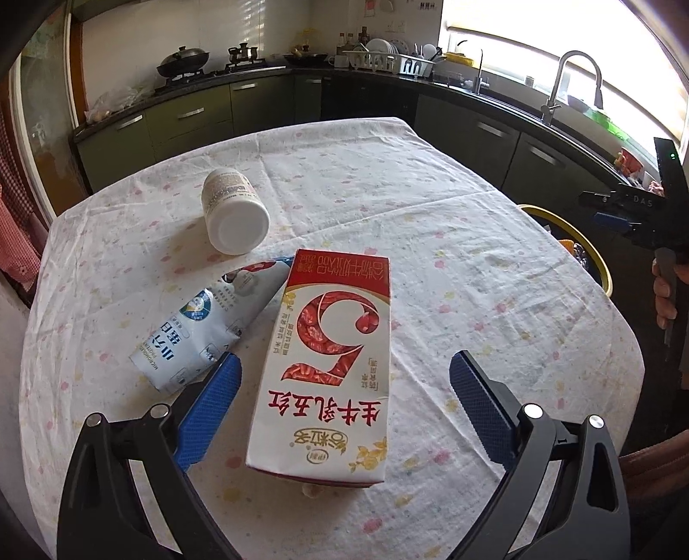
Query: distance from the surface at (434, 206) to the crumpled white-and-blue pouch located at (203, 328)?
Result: About 23.3 centimeters
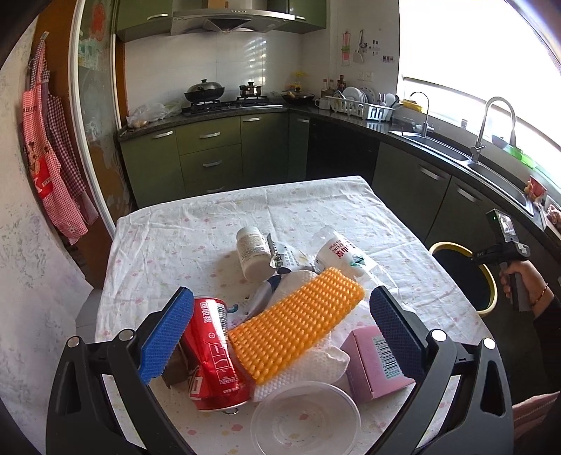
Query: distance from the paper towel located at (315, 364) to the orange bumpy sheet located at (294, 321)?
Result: About 4.5 centimeters
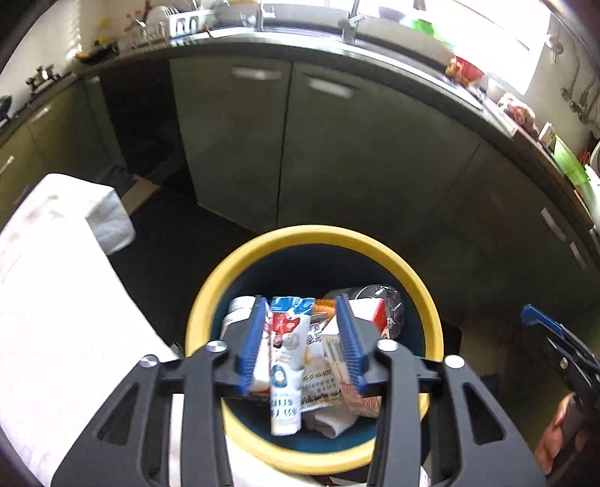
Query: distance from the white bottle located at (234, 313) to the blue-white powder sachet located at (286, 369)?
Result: About 6.8 centimeters
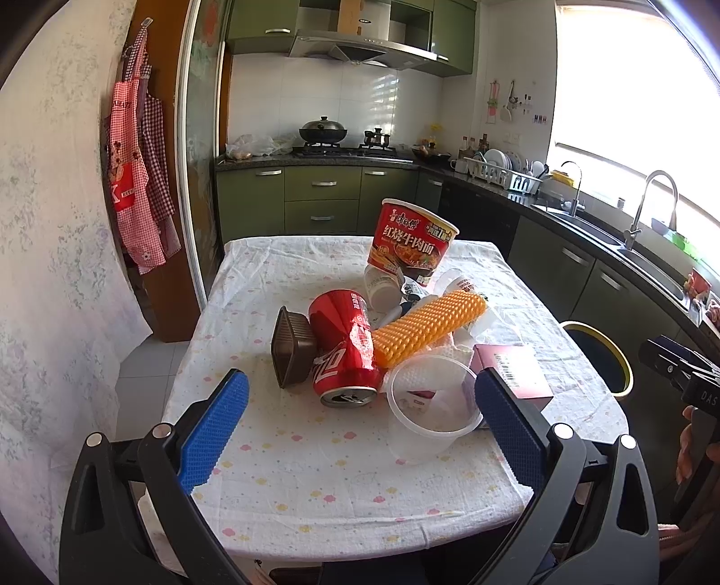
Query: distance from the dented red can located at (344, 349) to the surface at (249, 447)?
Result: About 12.9 centimeters
